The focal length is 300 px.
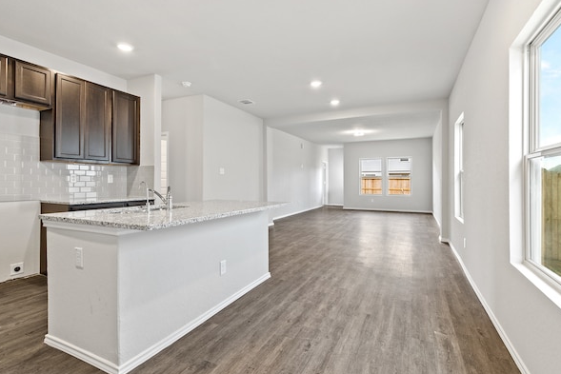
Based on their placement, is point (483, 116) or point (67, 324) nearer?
point (67, 324)

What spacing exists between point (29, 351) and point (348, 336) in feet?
7.22

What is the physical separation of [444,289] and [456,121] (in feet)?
8.47

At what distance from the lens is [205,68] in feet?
13.8

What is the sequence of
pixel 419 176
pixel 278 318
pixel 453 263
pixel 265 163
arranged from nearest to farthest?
pixel 278 318
pixel 453 263
pixel 265 163
pixel 419 176

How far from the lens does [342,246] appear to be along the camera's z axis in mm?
5133

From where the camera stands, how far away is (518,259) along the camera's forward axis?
201cm

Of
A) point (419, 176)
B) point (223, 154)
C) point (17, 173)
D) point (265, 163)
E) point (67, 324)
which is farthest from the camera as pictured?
point (419, 176)

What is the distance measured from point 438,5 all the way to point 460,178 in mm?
2603

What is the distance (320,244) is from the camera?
17.6ft

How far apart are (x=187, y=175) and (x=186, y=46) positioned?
2.45 meters

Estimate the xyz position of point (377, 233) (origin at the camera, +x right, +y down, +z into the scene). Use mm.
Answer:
(2100, 1012, 6441)

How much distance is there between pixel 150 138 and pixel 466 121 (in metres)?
4.27

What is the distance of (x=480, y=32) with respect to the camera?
9.80 ft

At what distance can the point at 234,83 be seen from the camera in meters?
4.80

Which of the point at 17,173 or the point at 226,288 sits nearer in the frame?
the point at 226,288

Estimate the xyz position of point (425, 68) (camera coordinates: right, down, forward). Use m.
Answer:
(2.03, -1.66, 4.23)

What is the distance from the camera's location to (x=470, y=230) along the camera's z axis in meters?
3.34

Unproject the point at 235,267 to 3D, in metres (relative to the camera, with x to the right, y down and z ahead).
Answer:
(-0.44, 0.79, 2.87)

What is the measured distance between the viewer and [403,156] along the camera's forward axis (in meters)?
10.7

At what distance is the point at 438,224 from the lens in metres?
7.54

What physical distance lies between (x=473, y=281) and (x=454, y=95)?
9.75ft

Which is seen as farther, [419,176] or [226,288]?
[419,176]
